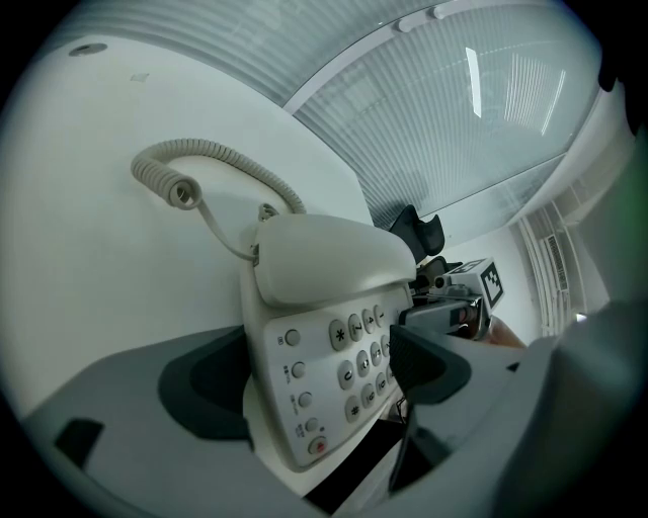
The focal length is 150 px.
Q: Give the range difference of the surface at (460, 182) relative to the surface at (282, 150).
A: Something like 0.422 meters.
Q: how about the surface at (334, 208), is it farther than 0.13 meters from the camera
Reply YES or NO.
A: YES
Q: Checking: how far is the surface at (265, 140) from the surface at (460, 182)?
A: It comes to 0.972 meters.
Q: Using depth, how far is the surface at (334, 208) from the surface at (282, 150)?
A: Somewhere around 0.133 meters.
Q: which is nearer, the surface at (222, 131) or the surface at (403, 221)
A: The surface at (222, 131) sits closer.
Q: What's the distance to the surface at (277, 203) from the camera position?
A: Somewhere near 0.170 meters.
